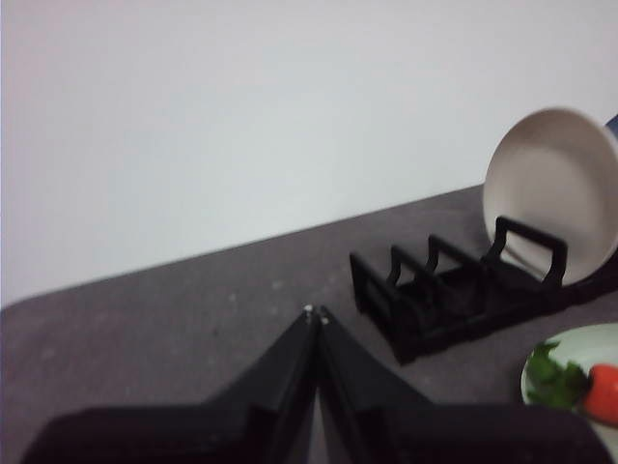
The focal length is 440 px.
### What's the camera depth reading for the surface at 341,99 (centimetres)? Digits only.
77.9

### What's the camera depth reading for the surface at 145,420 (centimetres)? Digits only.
5.5

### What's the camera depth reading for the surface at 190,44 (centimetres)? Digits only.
68.3

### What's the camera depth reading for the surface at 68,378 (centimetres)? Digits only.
49.9

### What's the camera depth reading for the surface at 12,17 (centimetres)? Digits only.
60.5

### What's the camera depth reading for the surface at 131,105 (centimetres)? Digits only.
68.2

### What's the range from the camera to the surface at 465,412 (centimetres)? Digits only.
5.7

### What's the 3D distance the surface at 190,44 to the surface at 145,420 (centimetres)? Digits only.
72.2

